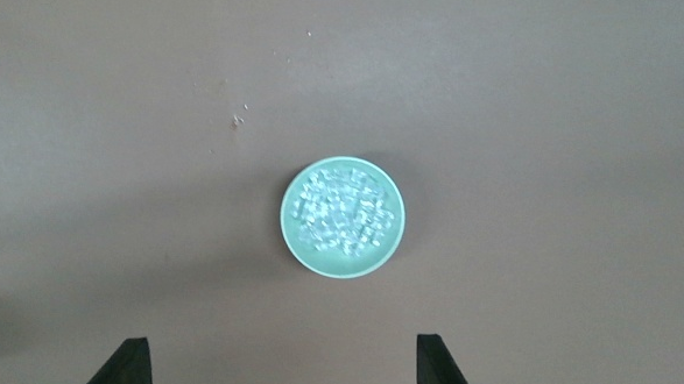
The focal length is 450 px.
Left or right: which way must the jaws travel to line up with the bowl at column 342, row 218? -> right
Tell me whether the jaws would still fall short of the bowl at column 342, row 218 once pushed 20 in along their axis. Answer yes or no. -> no
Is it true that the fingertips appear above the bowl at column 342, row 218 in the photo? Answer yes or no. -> no
